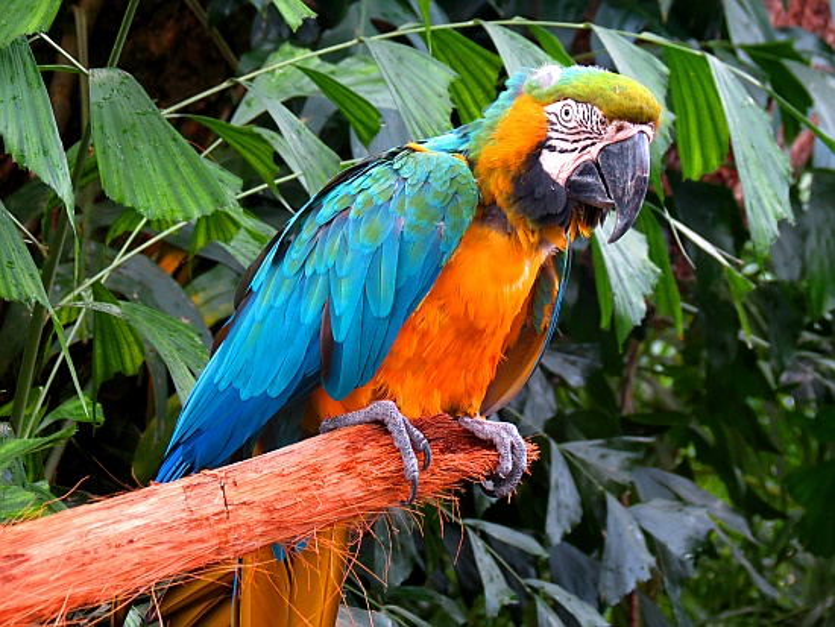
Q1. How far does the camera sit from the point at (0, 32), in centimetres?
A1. 121.2 centimetres

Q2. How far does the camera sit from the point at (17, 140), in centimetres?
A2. 121.5 centimetres

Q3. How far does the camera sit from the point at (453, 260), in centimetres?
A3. 136.1 centimetres

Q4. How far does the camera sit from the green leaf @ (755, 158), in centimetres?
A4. 155.4 centimetres

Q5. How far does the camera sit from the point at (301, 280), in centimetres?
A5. 140.3 centimetres

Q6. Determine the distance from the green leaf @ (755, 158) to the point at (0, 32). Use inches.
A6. 28.2 inches

